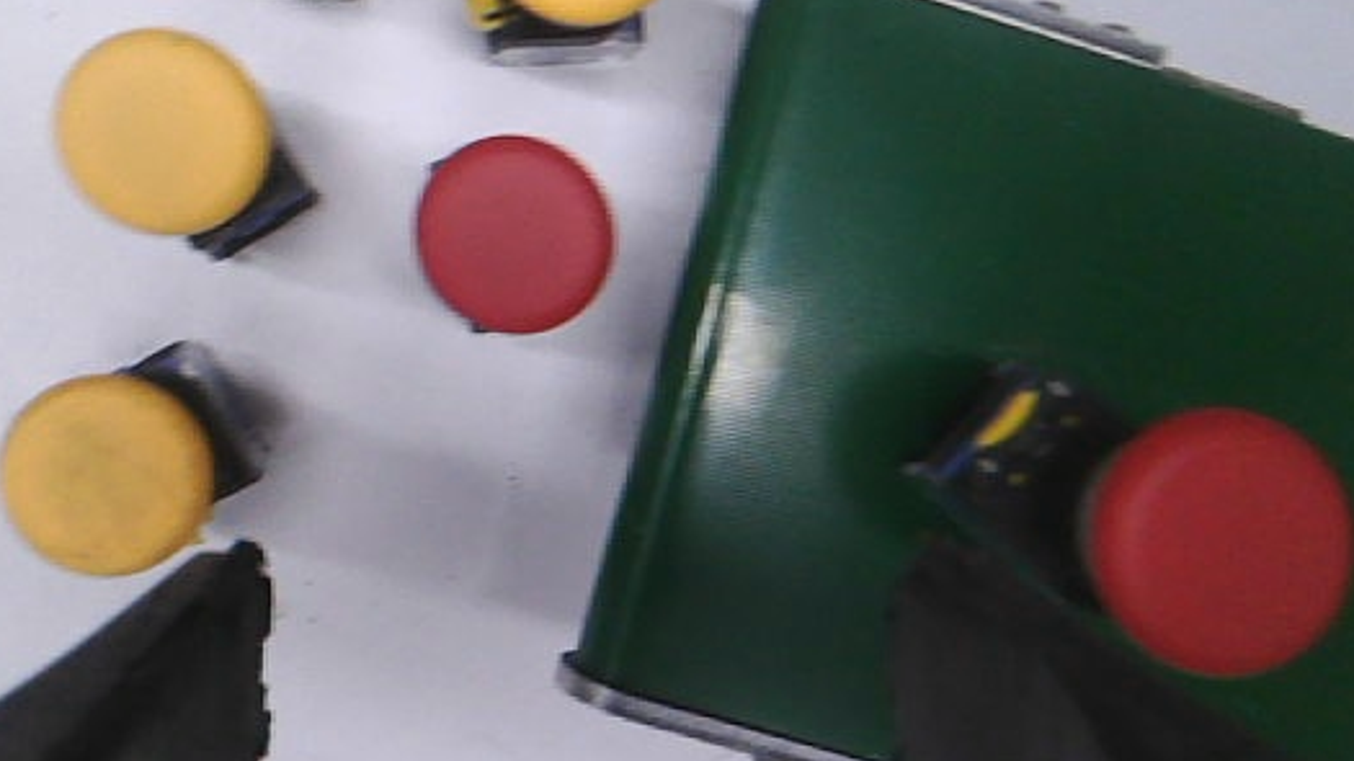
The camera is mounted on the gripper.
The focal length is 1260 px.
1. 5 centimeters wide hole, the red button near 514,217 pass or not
yes
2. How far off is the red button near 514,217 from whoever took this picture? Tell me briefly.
From the viewpoint of this photo, the red button near 514,217 is 9.4 inches away.
